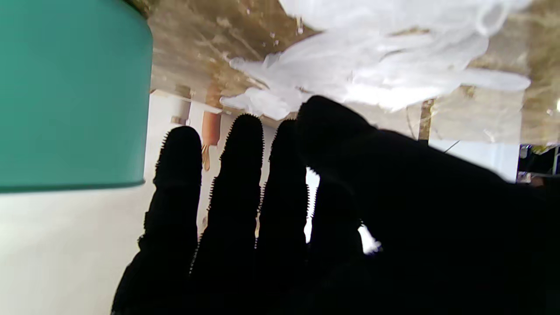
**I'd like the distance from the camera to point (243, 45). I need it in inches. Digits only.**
9.6

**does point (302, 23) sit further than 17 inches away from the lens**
No

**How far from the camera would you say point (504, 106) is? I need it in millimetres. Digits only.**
321

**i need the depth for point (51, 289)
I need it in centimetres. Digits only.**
44.5

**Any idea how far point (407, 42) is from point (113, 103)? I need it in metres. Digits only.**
0.240

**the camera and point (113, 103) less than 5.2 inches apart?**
No

